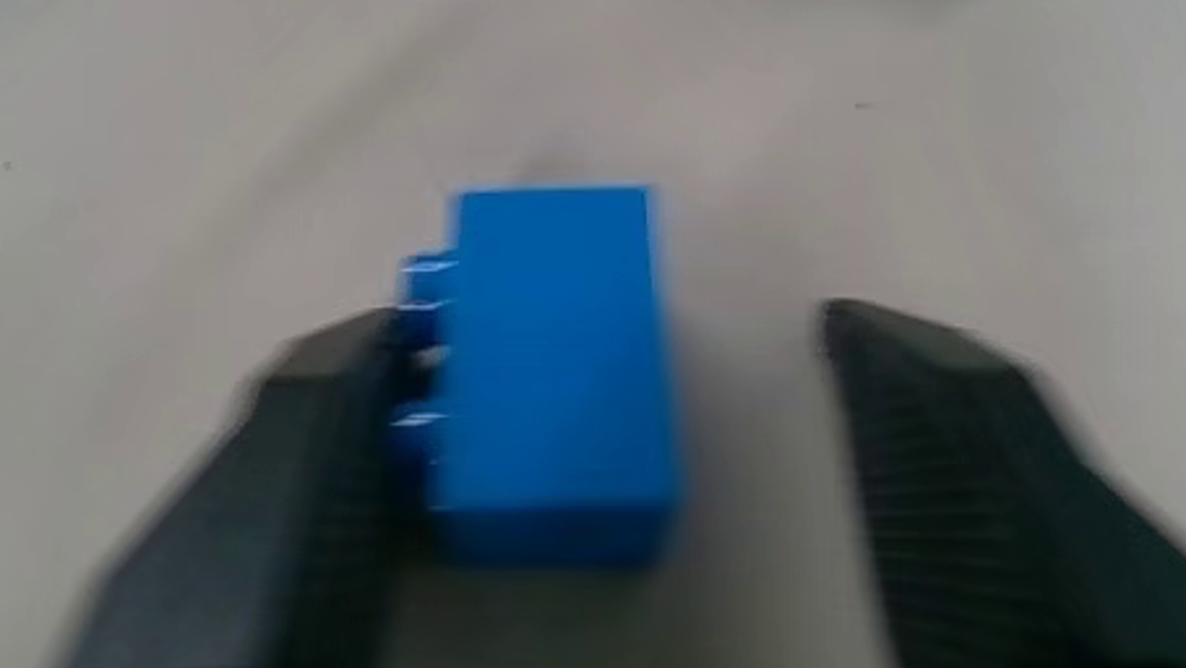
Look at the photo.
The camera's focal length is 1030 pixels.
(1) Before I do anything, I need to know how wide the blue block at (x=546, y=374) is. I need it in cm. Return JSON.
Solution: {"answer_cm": 2.0}
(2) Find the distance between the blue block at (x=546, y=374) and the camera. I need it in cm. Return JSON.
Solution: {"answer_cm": 8.8}
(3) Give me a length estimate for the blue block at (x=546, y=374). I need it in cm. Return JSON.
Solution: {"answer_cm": 3.6}
